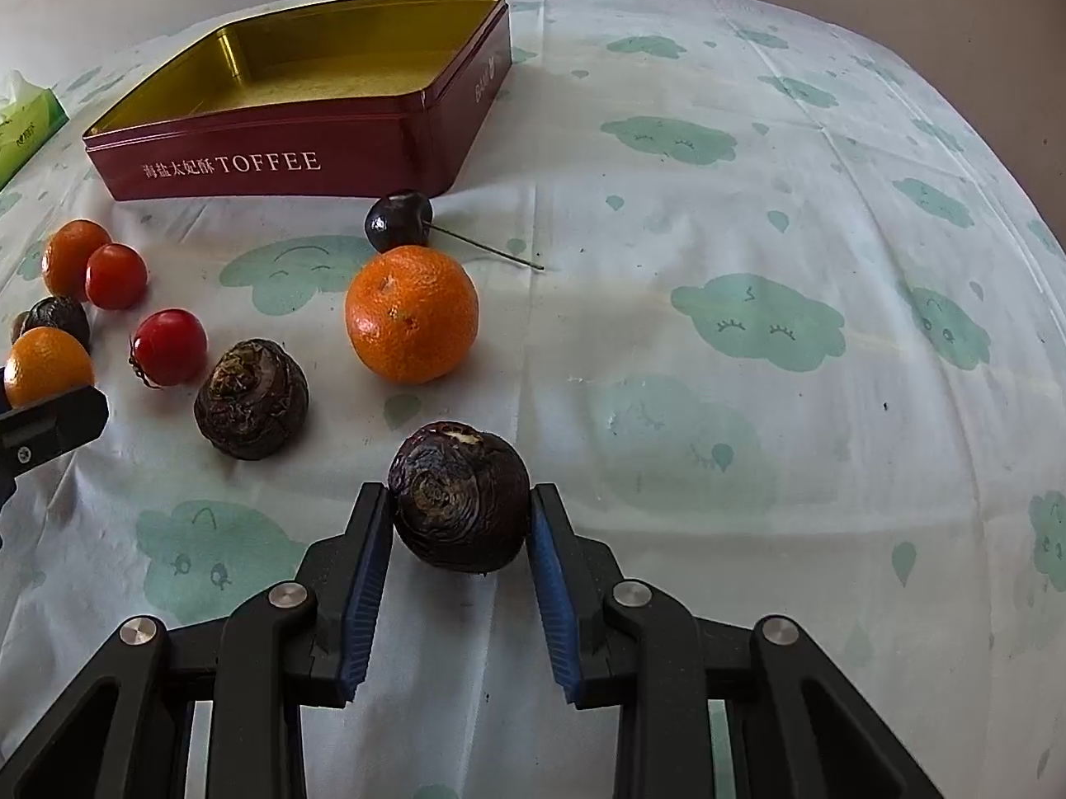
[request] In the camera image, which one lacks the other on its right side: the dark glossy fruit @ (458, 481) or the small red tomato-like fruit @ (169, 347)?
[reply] the dark glossy fruit
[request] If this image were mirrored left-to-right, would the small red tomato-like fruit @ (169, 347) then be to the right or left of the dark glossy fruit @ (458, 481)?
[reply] right
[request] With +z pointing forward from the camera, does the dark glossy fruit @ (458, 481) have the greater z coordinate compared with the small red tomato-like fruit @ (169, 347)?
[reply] no
